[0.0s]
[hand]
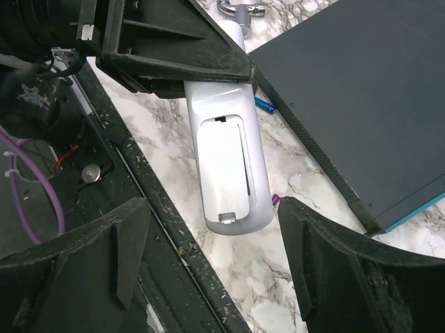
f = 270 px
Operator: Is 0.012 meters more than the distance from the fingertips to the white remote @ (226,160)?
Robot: no
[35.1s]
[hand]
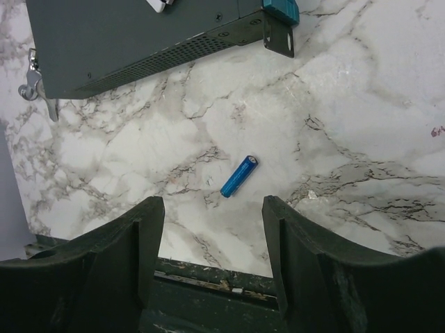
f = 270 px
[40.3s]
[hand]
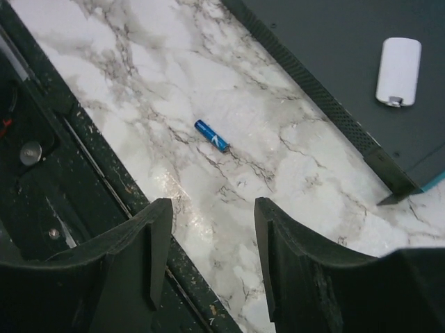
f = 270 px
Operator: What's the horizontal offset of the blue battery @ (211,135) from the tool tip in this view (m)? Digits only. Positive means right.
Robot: -0.006
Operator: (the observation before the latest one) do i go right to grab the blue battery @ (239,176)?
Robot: yes
